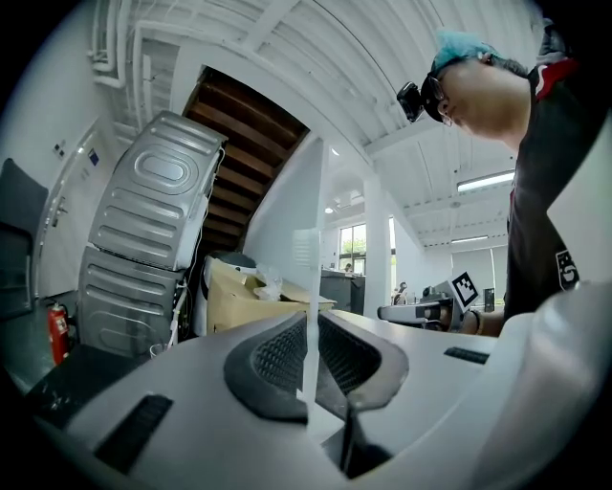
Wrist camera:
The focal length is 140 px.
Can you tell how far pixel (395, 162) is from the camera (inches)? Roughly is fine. 68 in
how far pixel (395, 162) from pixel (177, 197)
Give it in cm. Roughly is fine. 240 cm
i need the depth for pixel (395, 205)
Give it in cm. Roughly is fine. 229 cm
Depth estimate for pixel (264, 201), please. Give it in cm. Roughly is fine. 221 cm
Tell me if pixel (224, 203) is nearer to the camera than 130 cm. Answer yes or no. No
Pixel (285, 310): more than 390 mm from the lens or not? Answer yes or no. Yes
